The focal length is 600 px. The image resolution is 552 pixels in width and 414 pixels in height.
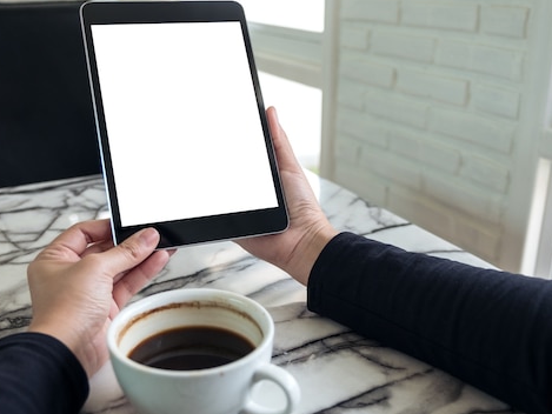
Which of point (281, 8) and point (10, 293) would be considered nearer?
point (10, 293)

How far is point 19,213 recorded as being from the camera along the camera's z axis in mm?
750

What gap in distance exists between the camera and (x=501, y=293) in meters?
0.44

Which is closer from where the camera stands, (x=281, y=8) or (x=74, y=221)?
(x=74, y=221)

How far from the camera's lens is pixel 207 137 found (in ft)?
1.83

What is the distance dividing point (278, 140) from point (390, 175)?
52 centimetres

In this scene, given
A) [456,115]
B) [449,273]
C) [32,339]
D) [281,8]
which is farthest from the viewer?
[281,8]

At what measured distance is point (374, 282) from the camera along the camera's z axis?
49 cm

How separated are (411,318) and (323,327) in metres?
0.08

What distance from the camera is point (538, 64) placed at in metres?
0.77

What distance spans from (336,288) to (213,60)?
0.25 m

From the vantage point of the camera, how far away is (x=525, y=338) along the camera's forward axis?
412mm

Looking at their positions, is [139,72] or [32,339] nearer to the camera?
[32,339]

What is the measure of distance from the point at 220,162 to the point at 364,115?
2.01 feet

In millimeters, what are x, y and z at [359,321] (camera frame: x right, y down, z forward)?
(67, 92, 490)

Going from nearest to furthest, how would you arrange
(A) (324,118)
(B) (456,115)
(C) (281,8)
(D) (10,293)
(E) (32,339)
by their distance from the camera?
(E) (32,339)
(D) (10,293)
(B) (456,115)
(A) (324,118)
(C) (281,8)

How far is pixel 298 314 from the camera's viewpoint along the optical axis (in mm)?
528

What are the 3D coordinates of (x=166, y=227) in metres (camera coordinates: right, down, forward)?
(-0.09, 0.02, 0.52)

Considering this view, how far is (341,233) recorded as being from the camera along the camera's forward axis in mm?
544

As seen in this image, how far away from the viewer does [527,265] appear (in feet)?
2.83

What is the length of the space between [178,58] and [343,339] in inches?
11.5

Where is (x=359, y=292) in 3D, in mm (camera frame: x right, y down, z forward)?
(67, 68, 489)

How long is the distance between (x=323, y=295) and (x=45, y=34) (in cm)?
73
